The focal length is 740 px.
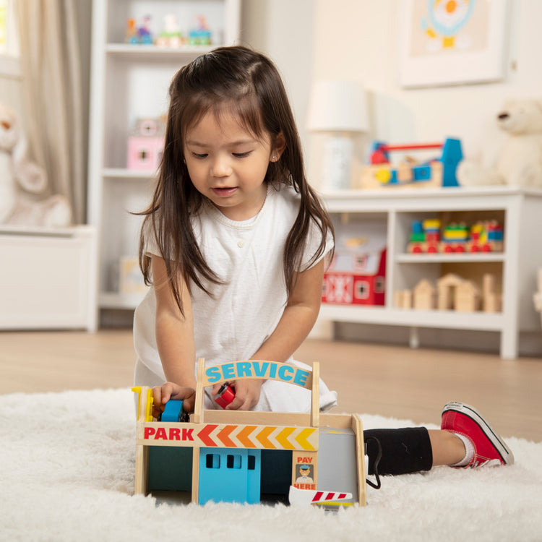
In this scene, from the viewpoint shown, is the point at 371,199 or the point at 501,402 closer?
the point at 501,402

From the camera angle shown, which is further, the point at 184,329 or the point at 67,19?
the point at 67,19

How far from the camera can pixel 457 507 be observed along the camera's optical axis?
75 cm

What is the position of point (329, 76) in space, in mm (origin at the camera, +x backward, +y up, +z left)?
(-3258, 860, -257)

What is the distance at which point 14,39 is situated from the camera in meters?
3.30

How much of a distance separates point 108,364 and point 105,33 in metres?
1.79

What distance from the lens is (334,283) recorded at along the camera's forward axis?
293 cm

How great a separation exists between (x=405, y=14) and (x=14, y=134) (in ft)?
5.52

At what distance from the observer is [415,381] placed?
1814 millimetres

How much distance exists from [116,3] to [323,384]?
2808 mm

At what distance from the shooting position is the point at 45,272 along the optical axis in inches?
118

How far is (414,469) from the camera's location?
3.00 feet

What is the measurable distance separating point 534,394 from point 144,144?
2189 millimetres

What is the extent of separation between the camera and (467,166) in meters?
2.61

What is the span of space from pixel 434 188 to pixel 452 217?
27cm

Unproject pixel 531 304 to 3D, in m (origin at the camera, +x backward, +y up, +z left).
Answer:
(-2.53, -0.12, -0.89)

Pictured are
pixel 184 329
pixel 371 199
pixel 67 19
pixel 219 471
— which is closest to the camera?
pixel 219 471

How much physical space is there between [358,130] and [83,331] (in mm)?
1415

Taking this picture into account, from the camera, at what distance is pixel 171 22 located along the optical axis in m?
3.29

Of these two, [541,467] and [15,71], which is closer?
[541,467]

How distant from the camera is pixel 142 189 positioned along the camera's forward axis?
3.40 m

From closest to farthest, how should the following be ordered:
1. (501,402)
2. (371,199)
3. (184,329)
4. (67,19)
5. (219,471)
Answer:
(219,471)
(184,329)
(501,402)
(371,199)
(67,19)

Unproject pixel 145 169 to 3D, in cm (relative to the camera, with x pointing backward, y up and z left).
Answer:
(-329, 45, 56)
